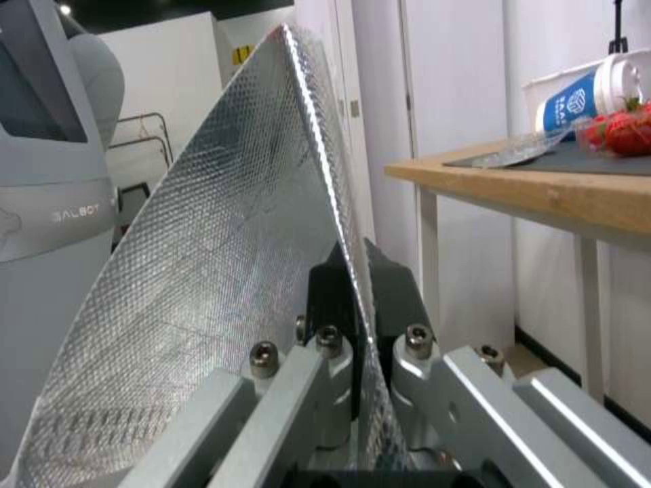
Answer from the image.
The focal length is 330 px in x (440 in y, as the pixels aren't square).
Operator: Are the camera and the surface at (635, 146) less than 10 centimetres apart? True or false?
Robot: False.
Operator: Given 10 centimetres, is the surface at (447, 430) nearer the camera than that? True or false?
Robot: True.
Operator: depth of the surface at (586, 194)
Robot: 23.7 centimetres.
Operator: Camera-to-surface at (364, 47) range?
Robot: 122.3 centimetres.
